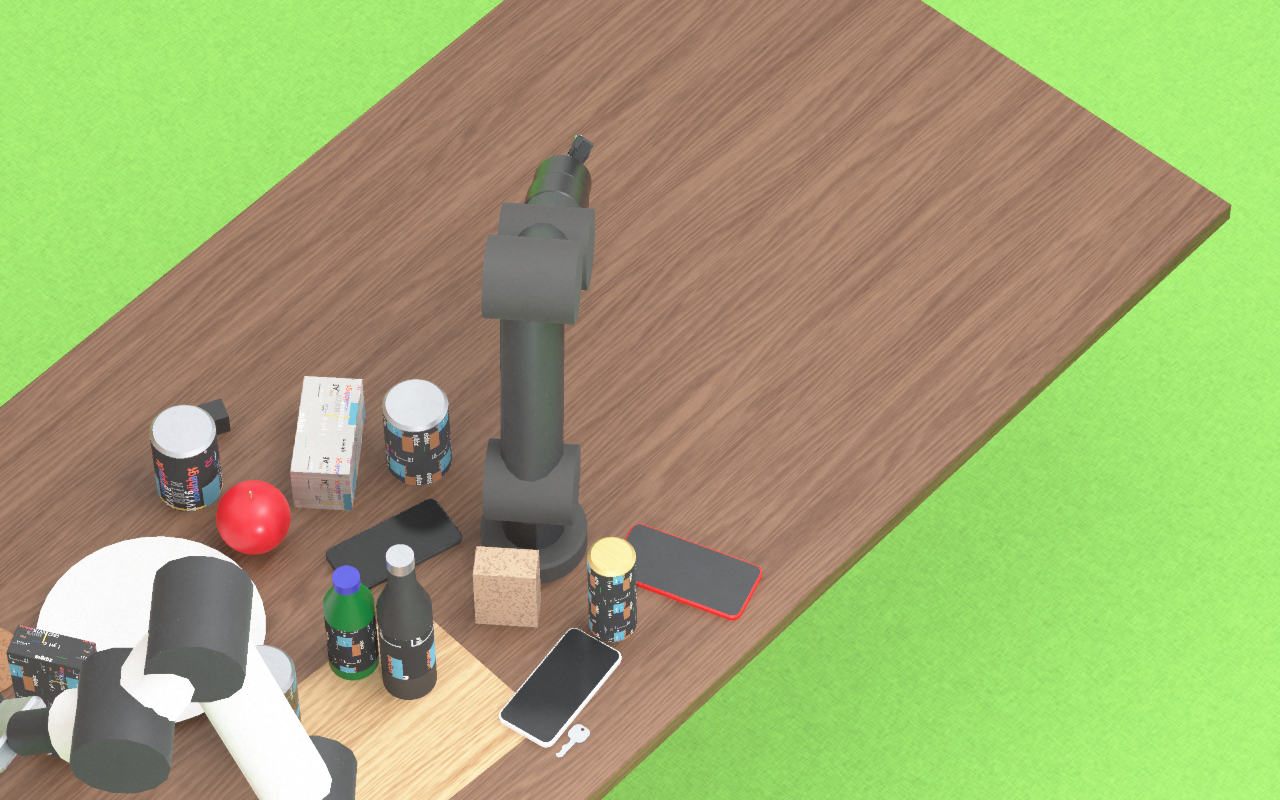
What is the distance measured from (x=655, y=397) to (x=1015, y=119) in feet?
1.961

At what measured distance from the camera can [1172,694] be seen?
6.361m

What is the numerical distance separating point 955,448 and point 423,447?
60.6 centimetres

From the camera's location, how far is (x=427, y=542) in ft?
17.878

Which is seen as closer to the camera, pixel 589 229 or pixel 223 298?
pixel 589 229

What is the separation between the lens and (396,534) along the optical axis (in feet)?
17.901

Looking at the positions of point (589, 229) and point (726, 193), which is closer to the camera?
point (589, 229)

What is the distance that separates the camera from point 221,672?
4.837m

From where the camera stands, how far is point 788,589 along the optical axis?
17.772 feet

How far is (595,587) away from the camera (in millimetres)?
5299

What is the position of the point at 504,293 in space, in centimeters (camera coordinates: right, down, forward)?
(-14.3, -11.2, 514.9)

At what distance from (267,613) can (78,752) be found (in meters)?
0.596

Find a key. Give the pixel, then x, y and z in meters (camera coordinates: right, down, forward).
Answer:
(574, 738), at (-0.071, 0.368, 5.296)

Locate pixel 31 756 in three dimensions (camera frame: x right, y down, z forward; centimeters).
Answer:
(-66.0, 38.7, 529.2)

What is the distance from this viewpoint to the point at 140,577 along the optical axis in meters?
5.426

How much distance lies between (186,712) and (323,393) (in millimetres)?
420

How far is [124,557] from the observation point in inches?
213.96

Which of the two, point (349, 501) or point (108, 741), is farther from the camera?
point (349, 501)

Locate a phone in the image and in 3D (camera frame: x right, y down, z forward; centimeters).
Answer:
(560, 687), at (-8.7, 31.4, 533.0)
